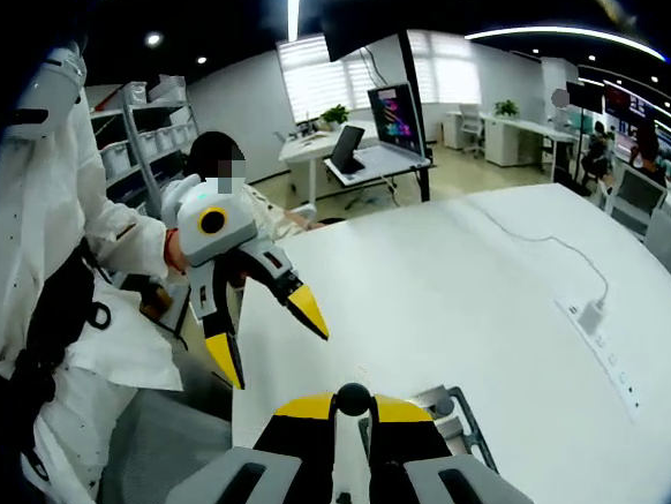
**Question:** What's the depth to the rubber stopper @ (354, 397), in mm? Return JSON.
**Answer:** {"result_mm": 106}

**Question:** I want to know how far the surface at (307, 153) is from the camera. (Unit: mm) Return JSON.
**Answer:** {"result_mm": 1862}

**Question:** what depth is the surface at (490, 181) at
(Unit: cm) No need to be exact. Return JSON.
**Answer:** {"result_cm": 236}

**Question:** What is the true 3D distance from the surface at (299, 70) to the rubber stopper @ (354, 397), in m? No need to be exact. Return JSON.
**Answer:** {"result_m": 4.48}

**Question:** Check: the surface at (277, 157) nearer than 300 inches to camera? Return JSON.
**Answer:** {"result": true}

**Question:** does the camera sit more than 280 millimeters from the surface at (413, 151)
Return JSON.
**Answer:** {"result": true}

